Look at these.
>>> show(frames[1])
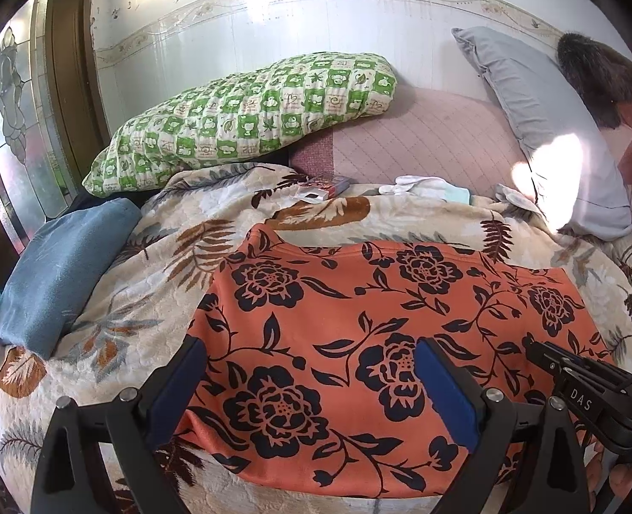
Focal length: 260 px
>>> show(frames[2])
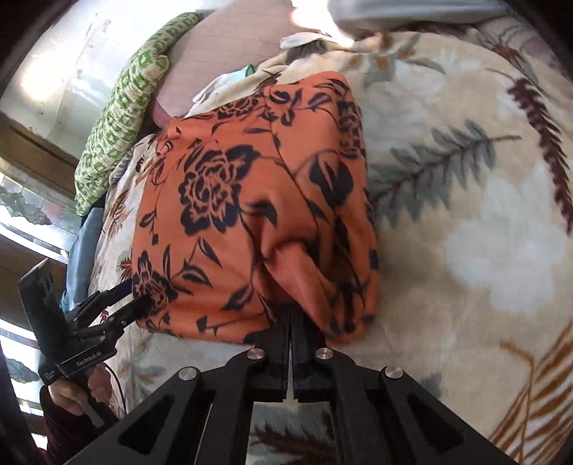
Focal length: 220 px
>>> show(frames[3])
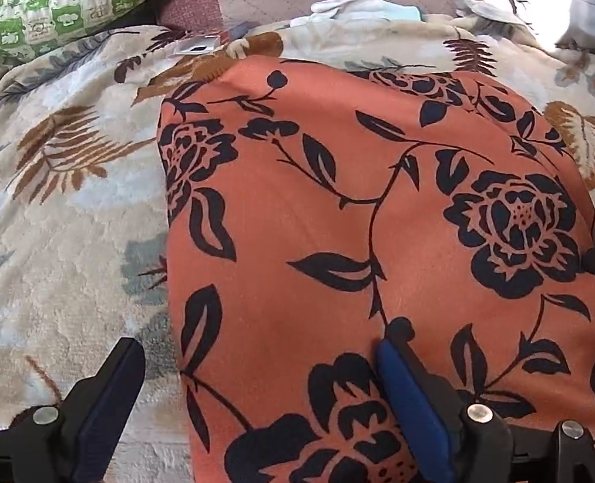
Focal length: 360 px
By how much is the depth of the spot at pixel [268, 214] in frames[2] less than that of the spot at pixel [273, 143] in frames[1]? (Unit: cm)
33.6 cm
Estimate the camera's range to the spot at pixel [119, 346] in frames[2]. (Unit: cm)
approx. 24.6 cm
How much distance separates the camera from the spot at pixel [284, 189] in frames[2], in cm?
approx. 10.1 cm
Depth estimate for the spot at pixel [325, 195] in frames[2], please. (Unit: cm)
approx. 10.2 cm
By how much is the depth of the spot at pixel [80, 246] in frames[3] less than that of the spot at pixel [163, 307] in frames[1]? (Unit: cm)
6.4 cm
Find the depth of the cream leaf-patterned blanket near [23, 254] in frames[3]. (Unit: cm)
approx. 20.0 cm
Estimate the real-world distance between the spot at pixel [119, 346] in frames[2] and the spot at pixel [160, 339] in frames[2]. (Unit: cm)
approx. 14.7 cm
